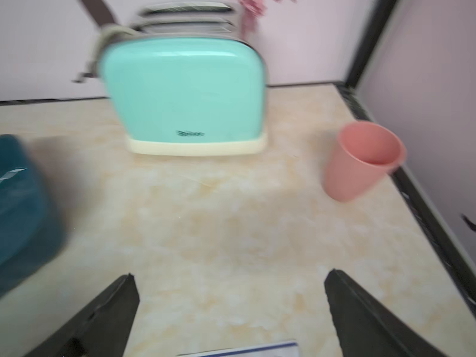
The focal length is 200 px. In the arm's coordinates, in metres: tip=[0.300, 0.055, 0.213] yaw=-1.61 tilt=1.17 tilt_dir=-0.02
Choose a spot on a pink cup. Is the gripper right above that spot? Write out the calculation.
Pink cup: pixel (368, 153)
Going straight down, the gripper lands at: (241, 327)
Offset right in the picture ≈ 0.198 m
Offset up in the picture ≈ 0.193 m
Picture right, in the arm's axes = (cos(yaw), sin(yaw)) = (cos(-1.61), sin(-1.61)) = (-0.039, -0.999)
Picture up, in the arm's axes = (-sin(yaw), cos(yaw)) = (0.999, -0.039)
Move = offset right × picture right + offset up × picture up = 0.198 × (-0.039, -0.999) + 0.193 × (0.999, -0.039) = (0.185, -0.205) m
New position = tip + move = (0.300, 0.055) + (0.185, -0.205) = (0.485, -0.150) m
Distance to move = √(0.185² + (-0.205)²) = 0.276 m
Lined up (within 0.02 m)? 0.276 ≥ 0.02, so no
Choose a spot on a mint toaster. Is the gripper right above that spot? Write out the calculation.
Mint toaster: pixel (179, 70)
Going straight down, the gripper lands at: (241, 327)
Offset right in the picture ≈ -0.076 m
Offset up in the picture ≈ 0.259 m
Picture right, in the arm's axes = (cos(yaw), sin(yaw)) = (cos(-1.61), sin(-1.61)) = (-0.039, -0.999)
Picture up, in the arm's axes = (-sin(yaw), cos(yaw)) = (0.999, -0.039)
Move = offset right × picture right + offset up × picture up = -0.076 × (-0.039, -0.999) + 0.259 × (0.999, -0.039) = (0.262, 0.066) m
New position = tip + move = (0.300, 0.055) + (0.262, 0.066) = (0.562, 0.121) m
Distance to move = √(0.262² + 0.066²) = 0.270 m
Lined up (within 0.02 m)? 0.270 ≥ 0.02, so no
